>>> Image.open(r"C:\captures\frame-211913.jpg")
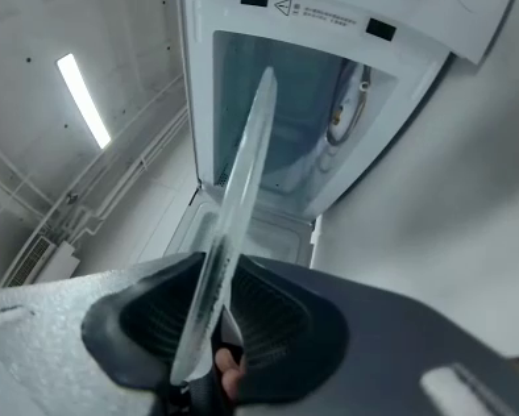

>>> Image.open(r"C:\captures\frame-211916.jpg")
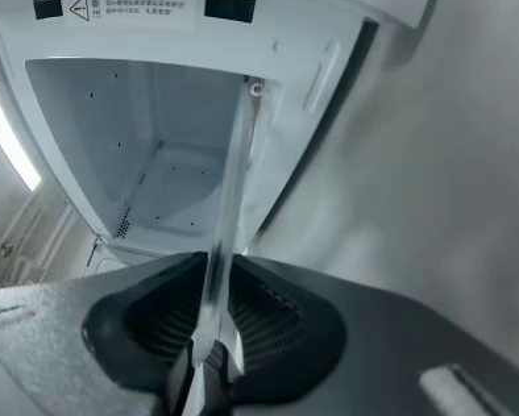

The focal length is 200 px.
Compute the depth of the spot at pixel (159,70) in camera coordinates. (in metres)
0.27
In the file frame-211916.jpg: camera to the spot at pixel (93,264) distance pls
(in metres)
0.23
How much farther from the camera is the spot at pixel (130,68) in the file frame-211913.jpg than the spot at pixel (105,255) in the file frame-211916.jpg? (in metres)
2.09
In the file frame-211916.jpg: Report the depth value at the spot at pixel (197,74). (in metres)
0.29
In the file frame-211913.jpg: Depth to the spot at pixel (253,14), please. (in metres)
0.10
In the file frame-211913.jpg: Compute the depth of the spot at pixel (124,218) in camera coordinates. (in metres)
2.68
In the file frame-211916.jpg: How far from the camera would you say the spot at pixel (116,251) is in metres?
0.27
